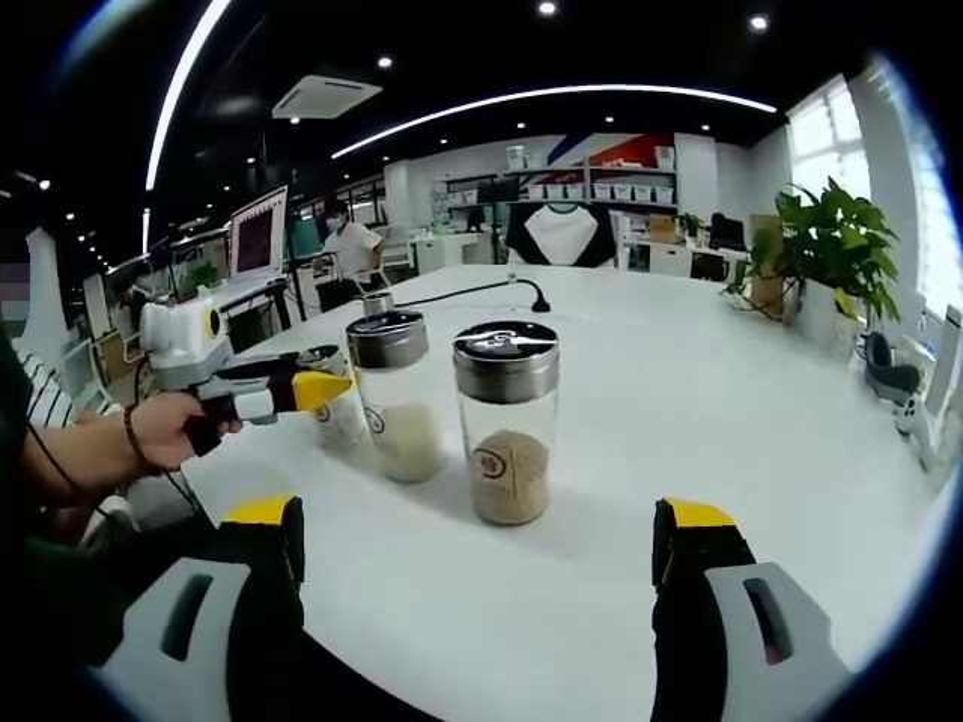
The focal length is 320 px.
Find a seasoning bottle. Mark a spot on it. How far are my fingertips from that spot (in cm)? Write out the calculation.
Where the fingertips would meet: at (505, 489), depth ≈ 12.8 cm
Seasoning bottle: at (506, 360), depth ≈ 14.1 cm
Forward = object depth − fingertip depth = 14.1 − 12.8 = 1.3 cm
Right of the fingertips ≈ 0.1 cm
Down from the fingertips ≈ -5.5 cm
Straight-line distance = √(forward² + right² + down²) = √(1.3² + 0.1² + (-5.5)²) = 5.7 cm
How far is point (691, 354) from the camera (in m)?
0.388
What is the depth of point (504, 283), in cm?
84.6
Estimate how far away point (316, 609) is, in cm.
12.4
